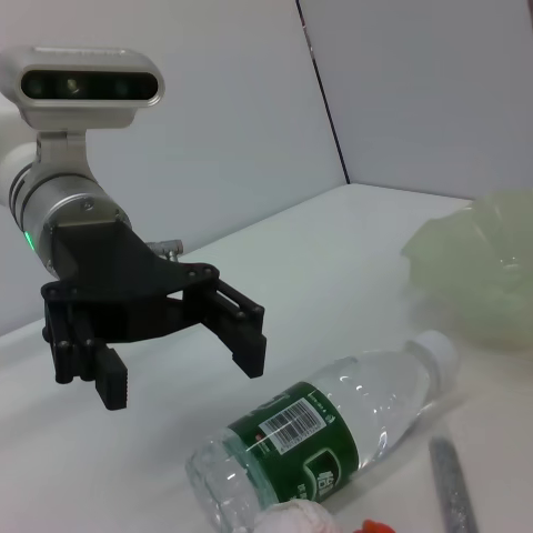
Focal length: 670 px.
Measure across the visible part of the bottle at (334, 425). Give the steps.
Actual span: about 17.8 cm
Edges: (203, 508), (455, 351)
Span in the image = sqrt((455 - 203)^2 + (508 - 351)^2) = 297 px
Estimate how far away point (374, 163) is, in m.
0.923
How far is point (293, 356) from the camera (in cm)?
56.3
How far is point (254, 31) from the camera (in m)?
0.914
